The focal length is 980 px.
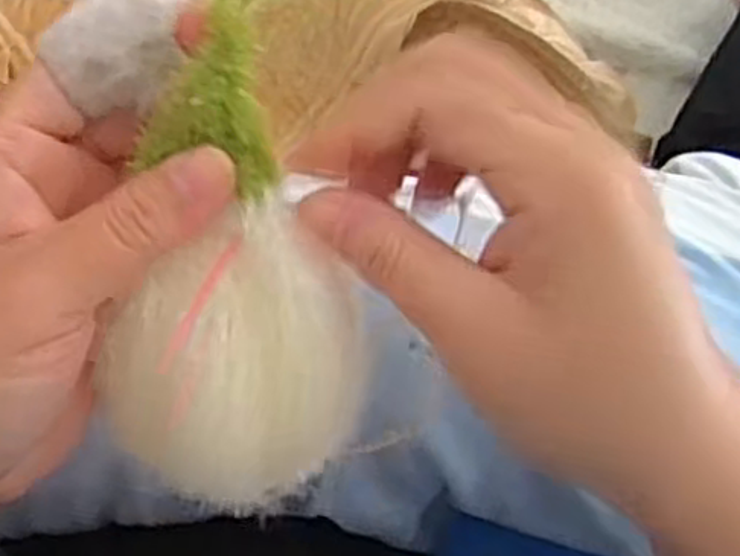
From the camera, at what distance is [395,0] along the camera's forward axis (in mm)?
643

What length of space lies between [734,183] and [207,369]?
1.141 ft

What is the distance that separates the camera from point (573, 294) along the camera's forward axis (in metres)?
0.241

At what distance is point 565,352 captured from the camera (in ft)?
0.799

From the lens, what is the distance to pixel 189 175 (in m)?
0.237

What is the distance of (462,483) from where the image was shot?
1.270 feet

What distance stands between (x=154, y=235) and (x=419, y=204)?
97mm

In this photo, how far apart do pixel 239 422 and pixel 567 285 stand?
90 mm

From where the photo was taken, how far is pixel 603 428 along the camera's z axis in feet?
0.821

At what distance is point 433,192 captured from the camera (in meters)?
0.305

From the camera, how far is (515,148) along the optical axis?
244 millimetres

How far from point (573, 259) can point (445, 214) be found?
0.067m

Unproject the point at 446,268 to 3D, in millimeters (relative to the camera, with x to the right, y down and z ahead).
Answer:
(18, -3, 253)

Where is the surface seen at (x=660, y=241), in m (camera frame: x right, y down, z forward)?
(0.067, -0.010, 0.245)

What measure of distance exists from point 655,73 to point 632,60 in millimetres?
23

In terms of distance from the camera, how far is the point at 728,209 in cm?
48.5

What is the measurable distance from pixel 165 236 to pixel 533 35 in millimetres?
483

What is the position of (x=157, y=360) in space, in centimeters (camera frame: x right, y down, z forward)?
(-5.6, 2.2, 25.8)
